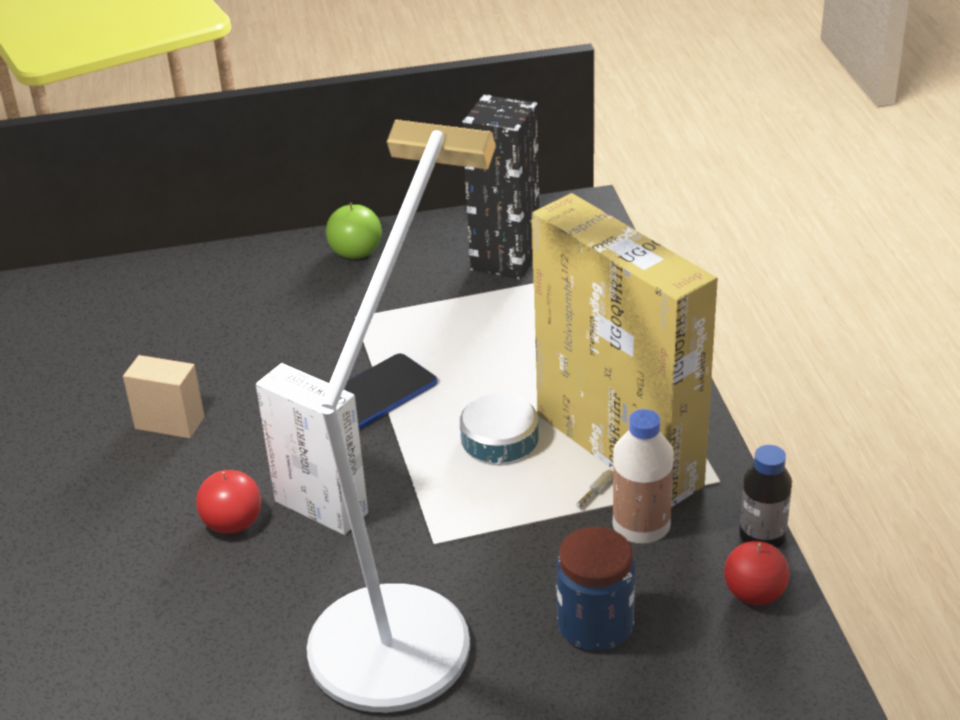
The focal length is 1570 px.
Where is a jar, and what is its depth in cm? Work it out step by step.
Location: (595, 588)
Edges: (595, 527), (595, 649)
Apparent size = 649 - 527 = 122 px
True size: about 11.4 cm
Depth = focal length * true size / apparent size = 1570 * 11.4 / 122 = 146.7 cm
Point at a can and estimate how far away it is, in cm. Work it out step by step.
Location: (499, 428)
Edges: (460, 430), (537, 426)
Apparent size = sqrt((537 - 460)^2 + (430 - 426)^2) = 77 px
True size: about 8.2 cm
Depth = focal length * true size / apparent size = 1570 * 8.2 / 77 = 167.2 cm
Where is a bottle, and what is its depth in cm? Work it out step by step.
Location: (766, 498)
Edges: (743, 493), (790, 498)
Apparent size = sqrt((790 - 743)^2 + (498 - 493)^2) = 47 px
True size: about 4.5 cm
Depth = focal length * true size / apparent size = 1570 * 4.5 / 47 = 150.3 cm
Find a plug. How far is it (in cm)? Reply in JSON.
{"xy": [596, 487], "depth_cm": 163.0}
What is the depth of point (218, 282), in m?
1.98
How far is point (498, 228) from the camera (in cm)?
191.7
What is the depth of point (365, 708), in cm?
141.7
